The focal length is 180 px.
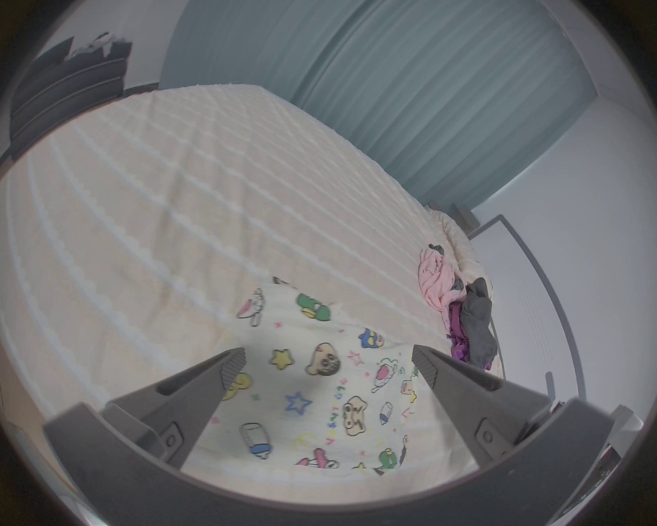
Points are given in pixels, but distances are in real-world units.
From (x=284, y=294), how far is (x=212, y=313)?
0.089 metres

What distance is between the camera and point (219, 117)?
0.381 metres

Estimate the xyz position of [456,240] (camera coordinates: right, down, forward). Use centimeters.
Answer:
(80.6, -14.1, 97.5)

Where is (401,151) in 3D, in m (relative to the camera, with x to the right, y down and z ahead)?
(0.549, -0.842, 1.161)

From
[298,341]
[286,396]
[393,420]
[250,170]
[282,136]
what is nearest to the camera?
[286,396]

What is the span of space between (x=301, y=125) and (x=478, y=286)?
953mm

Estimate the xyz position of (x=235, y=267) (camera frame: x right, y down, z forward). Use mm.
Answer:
(-125, 6, 223)

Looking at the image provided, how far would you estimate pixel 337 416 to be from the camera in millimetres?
161

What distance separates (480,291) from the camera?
469 mm

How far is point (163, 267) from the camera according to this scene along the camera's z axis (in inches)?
6.51

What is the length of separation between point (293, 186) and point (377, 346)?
0.369m

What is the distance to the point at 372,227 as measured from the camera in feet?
1.657

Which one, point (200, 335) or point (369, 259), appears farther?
point (369, 259)

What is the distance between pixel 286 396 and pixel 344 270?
23.9 centimetres

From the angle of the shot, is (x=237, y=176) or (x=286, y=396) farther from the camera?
(x=237, y=176)

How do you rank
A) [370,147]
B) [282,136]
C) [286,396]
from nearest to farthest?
[286,396], [282,136], [370,147]

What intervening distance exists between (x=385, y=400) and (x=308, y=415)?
0.435 ft

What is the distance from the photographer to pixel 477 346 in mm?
389

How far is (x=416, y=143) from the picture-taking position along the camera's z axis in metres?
1.092

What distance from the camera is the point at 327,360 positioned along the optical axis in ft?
0.618

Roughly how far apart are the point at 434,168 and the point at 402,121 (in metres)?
0.447

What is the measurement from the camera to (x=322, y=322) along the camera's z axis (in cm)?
19.9

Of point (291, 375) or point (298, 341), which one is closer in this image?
point (291, 375)
